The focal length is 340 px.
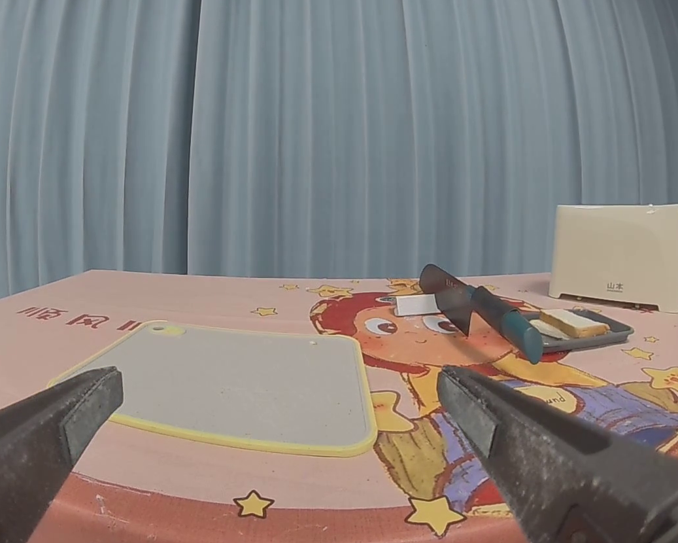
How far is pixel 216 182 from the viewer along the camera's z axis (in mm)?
1125

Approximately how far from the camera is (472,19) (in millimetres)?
1140

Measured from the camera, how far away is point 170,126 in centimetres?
102.5

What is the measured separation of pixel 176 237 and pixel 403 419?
1103 millimetres

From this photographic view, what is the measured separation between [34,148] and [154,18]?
2.501ft

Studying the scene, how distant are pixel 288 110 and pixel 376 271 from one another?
2.184ft

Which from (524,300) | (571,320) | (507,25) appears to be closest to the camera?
(571,320)

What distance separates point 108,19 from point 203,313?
1.378 metres

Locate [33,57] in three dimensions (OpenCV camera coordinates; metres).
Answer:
(-1.300, -0.890, 0.898)

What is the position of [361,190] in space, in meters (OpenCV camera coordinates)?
(0.085, -0.285, 1.192)

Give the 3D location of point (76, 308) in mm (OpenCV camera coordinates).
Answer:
(-369, 68, 402)

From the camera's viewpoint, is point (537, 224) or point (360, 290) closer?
point (360, 290)

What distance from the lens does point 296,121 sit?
44.47 inches

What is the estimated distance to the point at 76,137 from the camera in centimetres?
100.3

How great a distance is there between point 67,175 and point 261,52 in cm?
93.4

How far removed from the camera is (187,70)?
1020 mm

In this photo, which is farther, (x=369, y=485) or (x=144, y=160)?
(x=144, y=160)

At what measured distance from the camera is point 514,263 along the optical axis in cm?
134.8

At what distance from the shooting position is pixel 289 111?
1129mm

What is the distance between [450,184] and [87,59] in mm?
1513

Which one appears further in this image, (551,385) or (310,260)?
(310,260)

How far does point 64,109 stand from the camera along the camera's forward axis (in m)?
0.992

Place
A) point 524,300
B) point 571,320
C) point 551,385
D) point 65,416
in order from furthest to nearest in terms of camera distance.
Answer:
point 524,300 → point 571,320 → point 551,385 → point 65,416
